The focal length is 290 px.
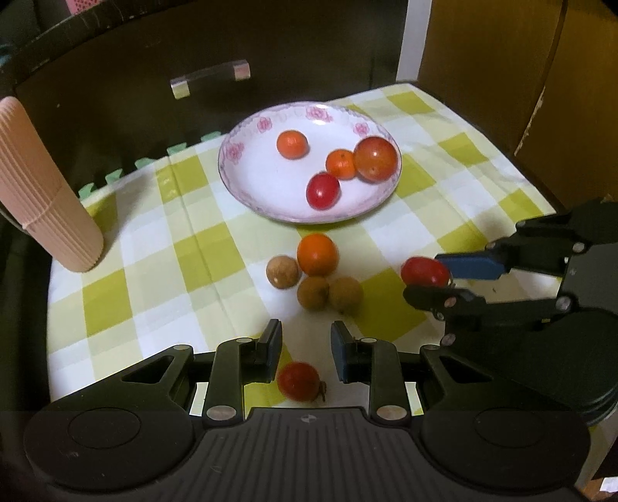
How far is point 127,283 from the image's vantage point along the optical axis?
0.23 m

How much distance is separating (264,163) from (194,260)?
12.5 centimetres

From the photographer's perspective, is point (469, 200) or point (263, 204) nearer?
point (263, 204)

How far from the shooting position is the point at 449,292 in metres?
0.14

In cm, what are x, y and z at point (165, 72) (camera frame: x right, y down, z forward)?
(-15.6, -20.6, 23.5)

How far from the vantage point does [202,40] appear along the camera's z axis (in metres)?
0.22

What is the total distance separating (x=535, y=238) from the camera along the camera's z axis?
0.409ft

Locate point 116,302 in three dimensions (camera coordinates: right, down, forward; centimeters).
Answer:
(-17.2, 3.6, 21.6)

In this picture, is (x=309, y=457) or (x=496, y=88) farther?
(x=496, y=88)

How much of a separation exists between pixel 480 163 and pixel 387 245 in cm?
19.1

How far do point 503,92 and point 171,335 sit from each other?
2.878ft

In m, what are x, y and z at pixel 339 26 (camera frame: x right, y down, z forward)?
(0.037, -0.289, 0.267)

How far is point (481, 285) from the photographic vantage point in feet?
0.76

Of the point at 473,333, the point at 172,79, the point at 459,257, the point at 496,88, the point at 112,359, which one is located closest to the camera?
the point at 473,333

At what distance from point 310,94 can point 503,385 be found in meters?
0.39

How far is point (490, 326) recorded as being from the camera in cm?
10.7

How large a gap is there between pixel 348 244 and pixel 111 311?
0.22 metres

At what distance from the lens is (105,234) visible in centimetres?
25.2

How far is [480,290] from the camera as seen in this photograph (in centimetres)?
23.0

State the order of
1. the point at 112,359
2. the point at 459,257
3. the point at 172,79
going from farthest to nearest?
1. the point at 172,79
2. the point at 112,359
3. the point at 459,257

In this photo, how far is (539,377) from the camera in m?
0.07

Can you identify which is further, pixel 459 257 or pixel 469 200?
pixel 469 200

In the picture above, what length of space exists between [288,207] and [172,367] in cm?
20.0
